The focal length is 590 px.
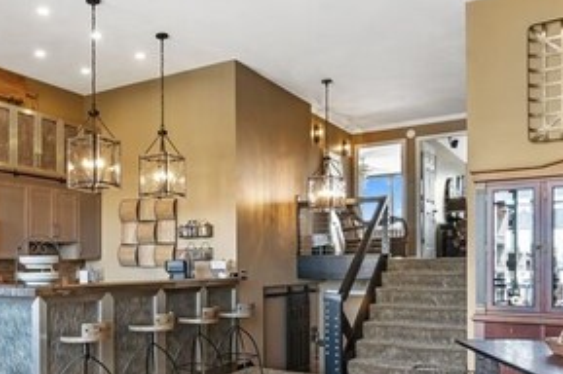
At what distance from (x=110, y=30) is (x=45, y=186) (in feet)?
7.37

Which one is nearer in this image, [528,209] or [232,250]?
[528,209]

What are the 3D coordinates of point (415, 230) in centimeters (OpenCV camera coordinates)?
(231, 85, 1124)

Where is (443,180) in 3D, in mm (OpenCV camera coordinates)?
(2992, -54, 12341)

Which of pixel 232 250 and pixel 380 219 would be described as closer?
pixel 232 250

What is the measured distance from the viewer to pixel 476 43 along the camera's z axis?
6058 mm

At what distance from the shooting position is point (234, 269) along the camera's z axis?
7.04 m

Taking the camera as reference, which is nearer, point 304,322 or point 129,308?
point 129,308

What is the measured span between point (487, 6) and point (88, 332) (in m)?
4.60

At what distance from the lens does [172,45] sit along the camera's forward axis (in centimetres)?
669

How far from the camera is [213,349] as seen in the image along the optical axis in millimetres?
6363

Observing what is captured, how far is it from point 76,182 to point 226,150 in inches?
90.6

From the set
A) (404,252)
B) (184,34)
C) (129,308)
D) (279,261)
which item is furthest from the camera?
(404,252)

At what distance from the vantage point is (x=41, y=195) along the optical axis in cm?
708

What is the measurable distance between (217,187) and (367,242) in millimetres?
2143

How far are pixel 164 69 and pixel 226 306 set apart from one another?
3066 mm

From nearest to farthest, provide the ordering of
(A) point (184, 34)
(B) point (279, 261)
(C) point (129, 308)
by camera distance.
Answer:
(C) point (129, 308) → (A) point (184, 34) → (B) point (279, 261)

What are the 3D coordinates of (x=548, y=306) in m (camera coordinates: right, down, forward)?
(2.12, 1.02, 5.27)

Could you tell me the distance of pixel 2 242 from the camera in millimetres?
6497

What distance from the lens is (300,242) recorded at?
9000 mm

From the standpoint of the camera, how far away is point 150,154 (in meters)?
7.52

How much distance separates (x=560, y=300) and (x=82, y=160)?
4.23 meters

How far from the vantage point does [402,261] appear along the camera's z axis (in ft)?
28.1
